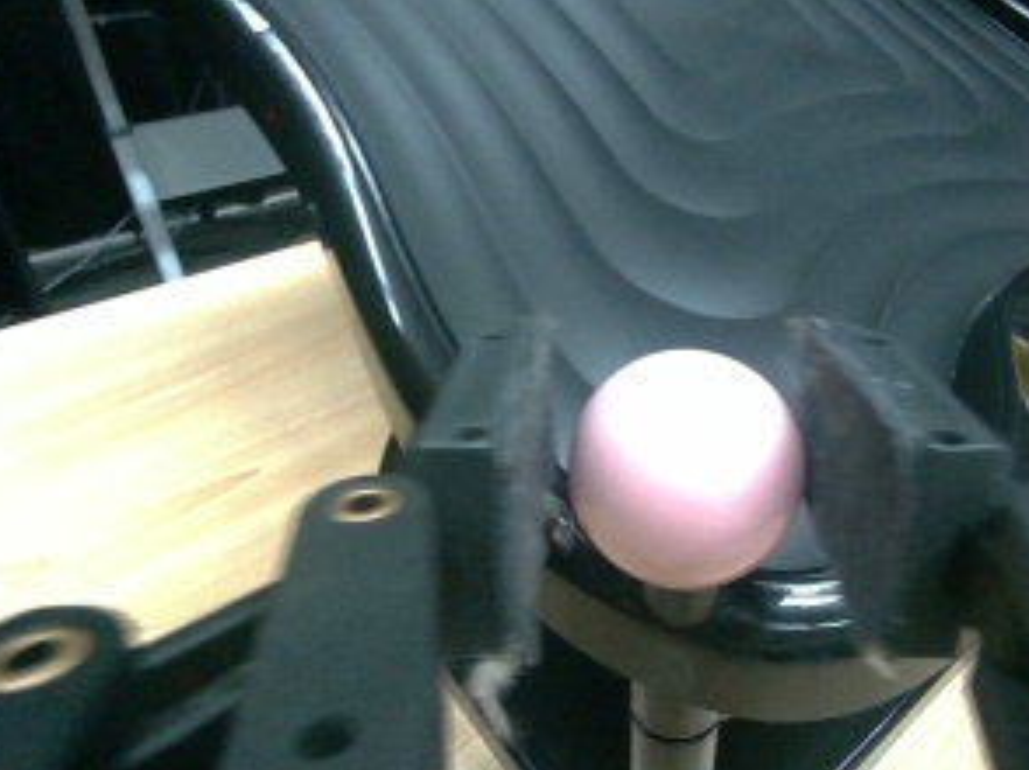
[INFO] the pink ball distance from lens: 8 cm.
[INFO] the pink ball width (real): 3 cm.
